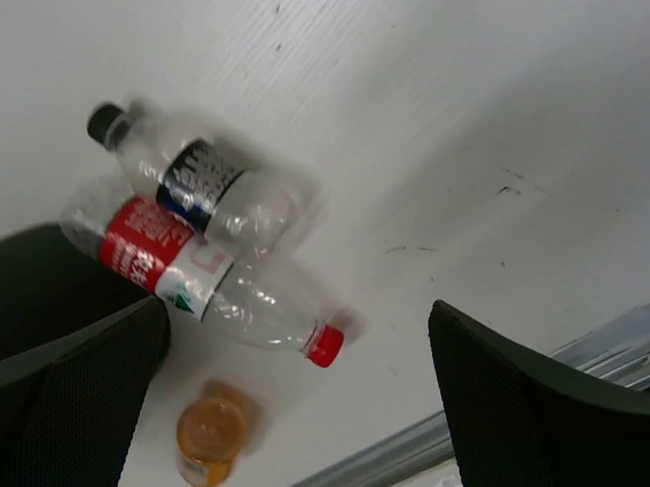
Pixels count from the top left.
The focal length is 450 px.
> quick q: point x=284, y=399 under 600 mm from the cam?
yep
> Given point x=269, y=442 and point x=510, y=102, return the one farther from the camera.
point x=269, y=442
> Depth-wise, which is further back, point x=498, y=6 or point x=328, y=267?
point x=328, y=267
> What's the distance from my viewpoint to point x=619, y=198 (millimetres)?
around 286 mm
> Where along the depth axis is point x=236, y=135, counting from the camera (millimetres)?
around 322 mm
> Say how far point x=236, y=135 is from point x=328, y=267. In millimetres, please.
around 120 mm
